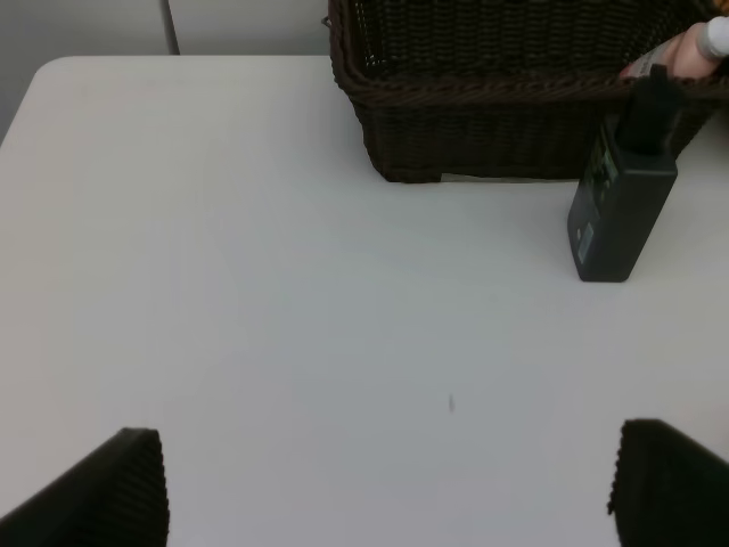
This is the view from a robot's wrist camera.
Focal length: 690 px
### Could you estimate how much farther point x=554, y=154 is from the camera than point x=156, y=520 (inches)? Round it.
16 inches

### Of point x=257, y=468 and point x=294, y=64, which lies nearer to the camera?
Point x=257, y=468

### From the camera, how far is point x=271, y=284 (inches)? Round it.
19 inches

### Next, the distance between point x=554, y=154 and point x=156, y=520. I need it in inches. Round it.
18 inches

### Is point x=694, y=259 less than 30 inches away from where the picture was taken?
Yes

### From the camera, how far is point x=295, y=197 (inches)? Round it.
21 inches

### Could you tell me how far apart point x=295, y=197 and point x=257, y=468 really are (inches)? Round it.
9 inches

